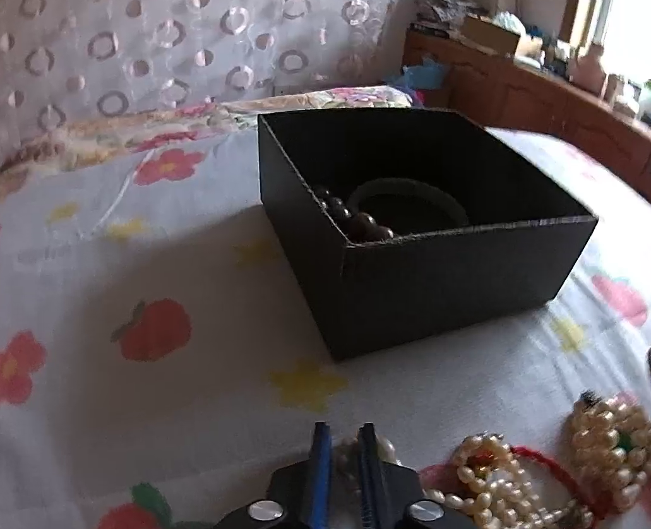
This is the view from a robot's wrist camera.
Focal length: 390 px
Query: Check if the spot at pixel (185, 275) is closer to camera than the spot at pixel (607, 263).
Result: Yes.
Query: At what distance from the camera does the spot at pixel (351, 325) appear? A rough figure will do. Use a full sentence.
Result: From the look of it, the spot at pixel (351, 325) is 13 centimetres from the camera.
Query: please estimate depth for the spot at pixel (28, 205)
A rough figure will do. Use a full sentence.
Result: The estimated depth of the spot at pixel (28, 205) from the camera is 24 centimetres.
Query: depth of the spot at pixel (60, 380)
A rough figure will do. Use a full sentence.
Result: Relative to the camera, the spot at pixel (60, 380) sits at a depth of 13 centimetres.
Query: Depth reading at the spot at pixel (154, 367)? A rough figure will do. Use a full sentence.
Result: The range from the camera to the spot at pixel (154, 367) is 14 centimetres.
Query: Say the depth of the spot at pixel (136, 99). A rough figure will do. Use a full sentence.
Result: The distance between the lens and the spot at pixel (136, 99) is 166 centimetres.
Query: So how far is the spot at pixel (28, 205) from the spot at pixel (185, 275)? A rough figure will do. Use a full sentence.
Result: The actual distance between the spot at pixel (28, 205) and the spot at pixel (185, 275) is close to 19 centimetres.
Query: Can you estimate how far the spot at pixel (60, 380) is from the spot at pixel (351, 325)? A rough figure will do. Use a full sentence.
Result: Measured point to point, the spot at pixel (351, 325) and the spot at pixel (60, 380) are 12 centimetres apart.
